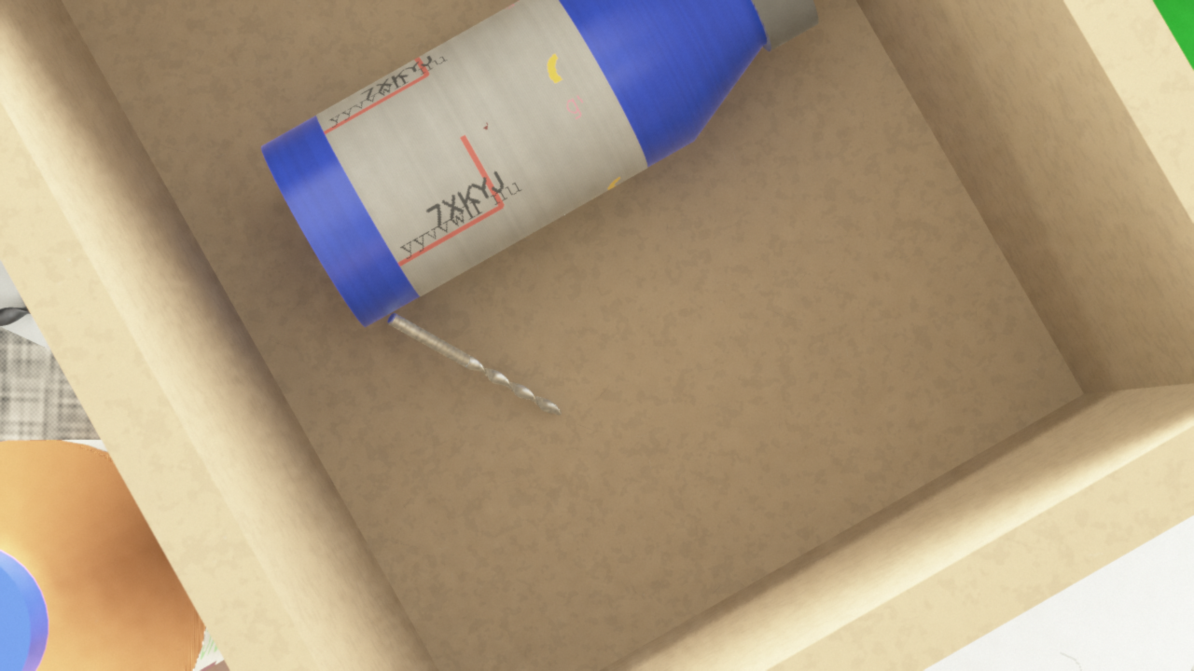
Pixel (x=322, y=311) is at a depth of 576 millimeters.
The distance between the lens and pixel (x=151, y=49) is 579 millimeters.
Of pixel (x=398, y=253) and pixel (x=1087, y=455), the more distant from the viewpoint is pixel (x=398, y=253).
